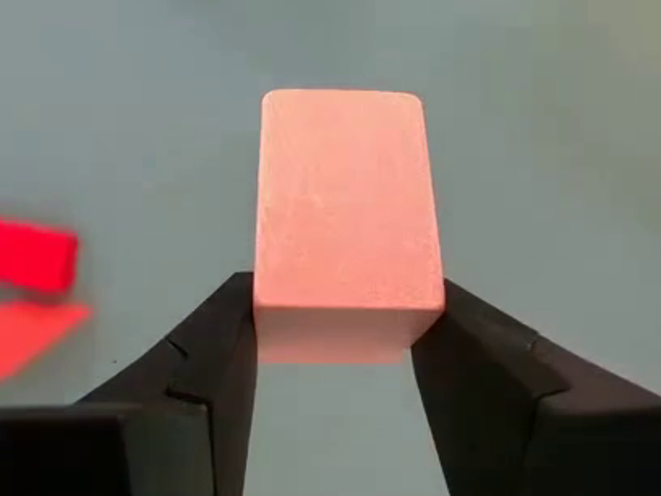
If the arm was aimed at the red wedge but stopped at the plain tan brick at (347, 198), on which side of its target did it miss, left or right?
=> Right.
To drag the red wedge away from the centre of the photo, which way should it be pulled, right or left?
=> Left.
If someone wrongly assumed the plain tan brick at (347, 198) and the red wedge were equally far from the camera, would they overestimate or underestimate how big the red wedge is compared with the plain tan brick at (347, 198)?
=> Underestimate.
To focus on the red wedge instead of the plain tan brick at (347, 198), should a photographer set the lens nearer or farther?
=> Farther.
